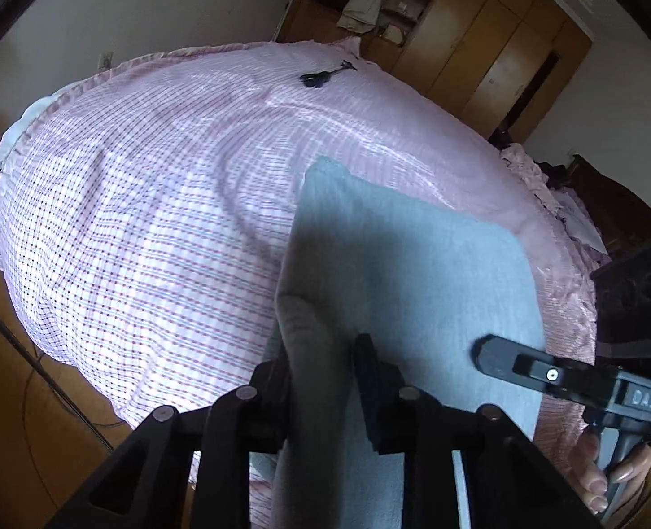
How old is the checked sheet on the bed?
I can't tell the sheet's age from a photo.
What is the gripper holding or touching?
The gripper's jaws are at a folded blue-grey cloth, which appears to be between them.
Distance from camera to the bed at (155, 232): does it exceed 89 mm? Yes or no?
yes
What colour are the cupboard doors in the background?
The cupboard doors are brown.
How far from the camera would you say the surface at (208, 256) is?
~186 mm
